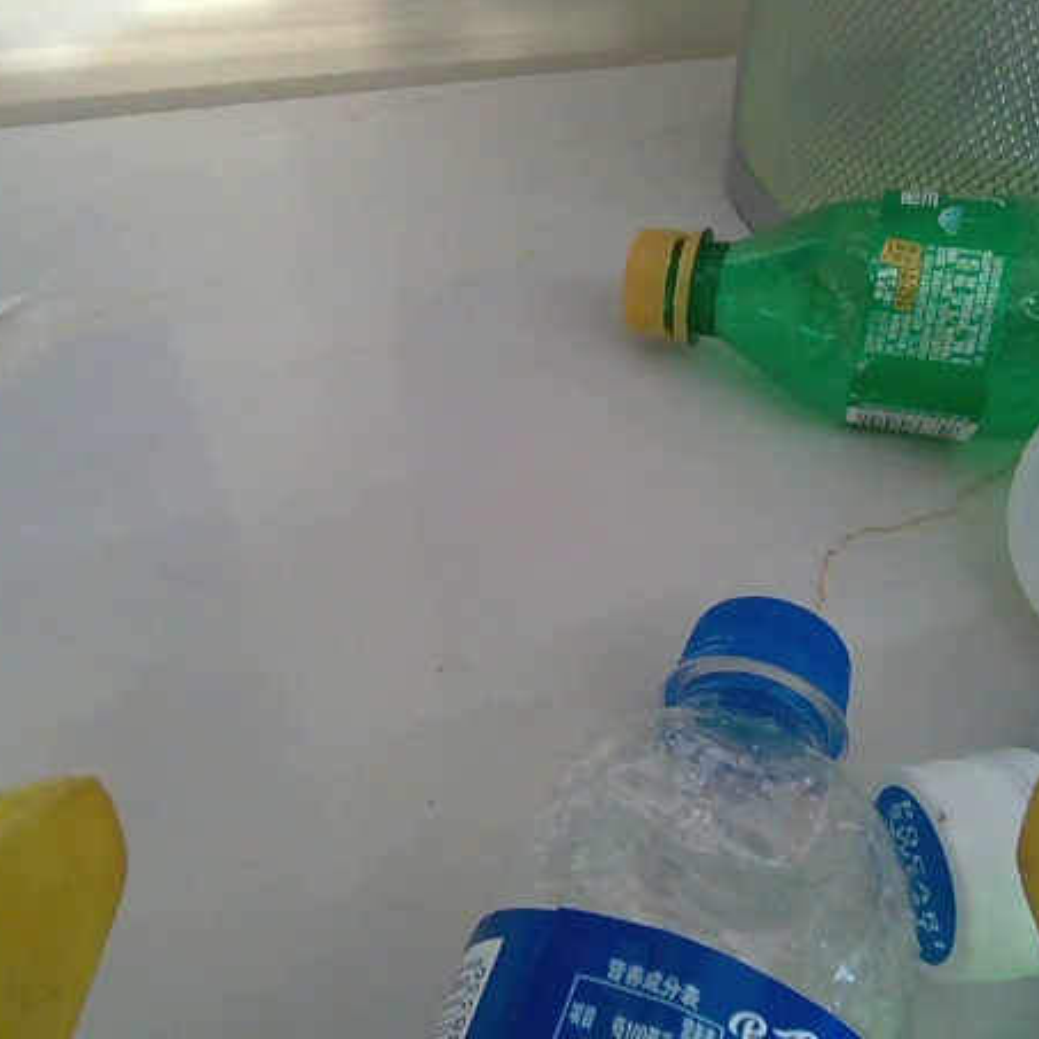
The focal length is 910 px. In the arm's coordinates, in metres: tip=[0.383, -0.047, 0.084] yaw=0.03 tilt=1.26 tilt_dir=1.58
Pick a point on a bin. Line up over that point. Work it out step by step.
Bin: pixel (1012, 51)
Where the gripper would land: (561, 895)
Error right in the picture ≈ 0.108 m
Error up in the picture ≈ 0.182 m
Picture right, in the arm's axes = (cos(yaw), sin(yaw)) = (cos(0.03), sin(0.03)) = (1.000, 0.030)
Picture up, in the arm's axes = (-sin(yaw), cos(yaw)) = (-0.030, 1.000)
Move = error right × picture right + error up × picture up = 0.108 × (1.000, 0.030) + 0.182 × (-0.030, 1.000) = (0.103, 0.185) m
Target = tip + move = (0.383, -0.047) + (0.103, 0.185) = (0.486, 0.138) m
Length of the move = √(0.103² + 0.185²) = 0.212 m
Lined up before moving (within 0.02 m)? 0.212 ≥ 0.02, so no
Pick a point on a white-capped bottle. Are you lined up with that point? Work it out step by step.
White-capped bottle: pixel (955, 856)
Where the gripper would land: (561, 895)
Error right in the picture ≈ 0.053 m
Error up in the picture ≈ 0.009 m
Picture right, in the arm's axes = (cos(yaw), sin(yaw)) = (cos(0.03), sin(0.03)) = (1.000, 0.030)
Picture up, in the arm's axes = (-sin(yaw), cos(yaw)) = (-0.030, 1.000)
Move = error right × picture right + error up × picture up = 0.053 × (1.000, 0.030) + 0.009 × (-0.030, 1.000) = (0.053, 0.011) m
Target = tip + move = (0.383, -0.047) + (0.053, 0.011) = (0.436, -0.036) m
Length of the move = √(0.053² + 0.011²) = 0.054 m
Lined up (within 0.02 m)? 0.054 ≥ 0.02, so no
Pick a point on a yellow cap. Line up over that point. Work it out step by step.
Yellow cap: pixel (654, 285)
Where the gripper would land: (561, 895)
Error right in the picture ≈ 0.027 m
Error up in the picture ≈ 0.168 m
Picture right, in the arm's axes = (cos(yaw), sin(yaw)) = (cos(0.03), sin(0.03)) = (1.000, 0.030)
Picture up, in the arm's axes = (-sin(yaw), cos(yaw)) = (-0.030, 1.000)
Move = error right × picture right + error up × picture up = 0.027 × (1.000, 0.030) + 0.168 × (-0.030, 1.000) = (0.022, 0.169) m
Target = tip + move = (0.383, -0.047) + (0.022, 0.169) = (0.405, 0.122) m
Length of the move = √(0.022² + 0.169²) = 0.170 m
Lined up before moving (within 0.02 m)? 0.170 ≥ 0.02, so no
